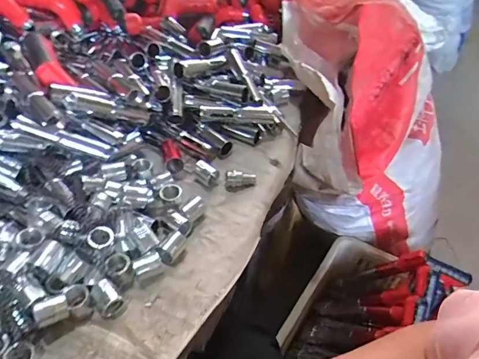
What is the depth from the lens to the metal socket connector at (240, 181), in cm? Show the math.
Edges: (224, 180), (256, 180)
Real size across the view ≈ 4.8 cm
Apparent size = 256 − 224 = 32 px
Focal length ≈ 390 px
Distance from the camera = focal length × real size ÷ apparent size = 390 × 4.8 ÷ 32 = 58.5 cm
